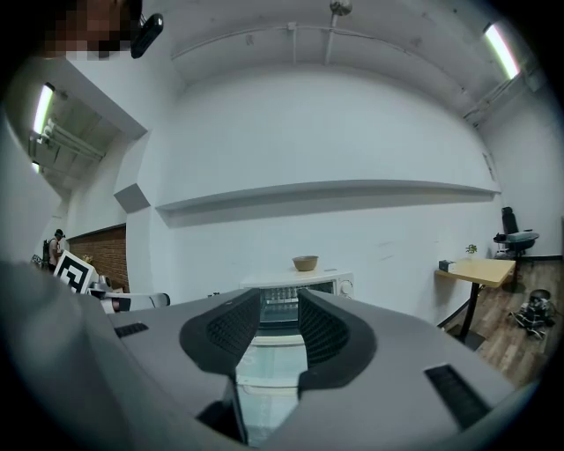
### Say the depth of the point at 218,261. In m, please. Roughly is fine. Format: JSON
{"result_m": 0.85}

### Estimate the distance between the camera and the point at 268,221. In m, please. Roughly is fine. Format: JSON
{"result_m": 0.87}

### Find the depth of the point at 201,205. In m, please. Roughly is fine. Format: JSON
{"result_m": 0.91}

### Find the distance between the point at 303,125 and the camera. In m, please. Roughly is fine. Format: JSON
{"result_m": 0.79}

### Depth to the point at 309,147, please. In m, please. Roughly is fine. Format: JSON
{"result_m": 0.76}

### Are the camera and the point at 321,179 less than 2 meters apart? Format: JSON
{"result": true}

